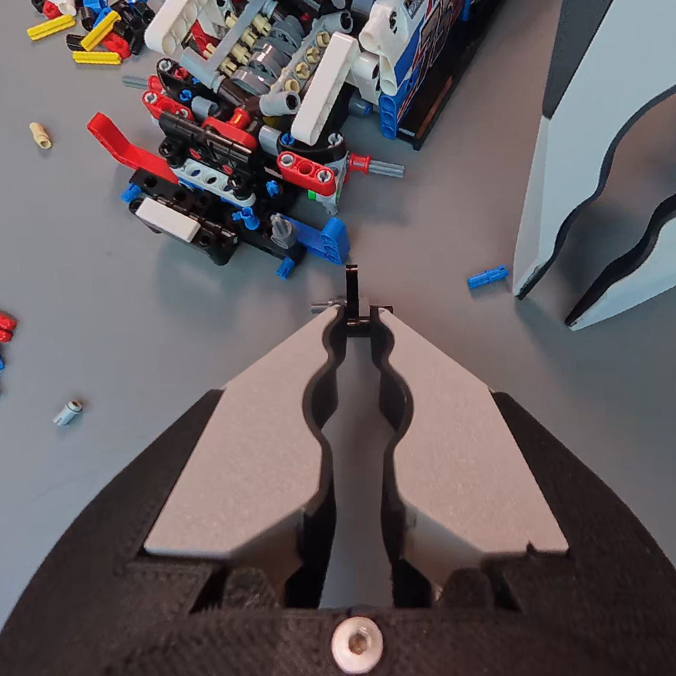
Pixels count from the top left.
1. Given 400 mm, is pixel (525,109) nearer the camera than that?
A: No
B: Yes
B
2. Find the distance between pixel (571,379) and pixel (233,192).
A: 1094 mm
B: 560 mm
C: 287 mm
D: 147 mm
D
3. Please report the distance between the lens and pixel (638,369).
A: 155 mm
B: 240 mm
A
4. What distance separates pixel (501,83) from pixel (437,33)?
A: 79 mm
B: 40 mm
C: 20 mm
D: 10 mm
B
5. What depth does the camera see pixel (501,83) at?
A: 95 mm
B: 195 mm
B
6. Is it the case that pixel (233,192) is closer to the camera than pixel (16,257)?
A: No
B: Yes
B
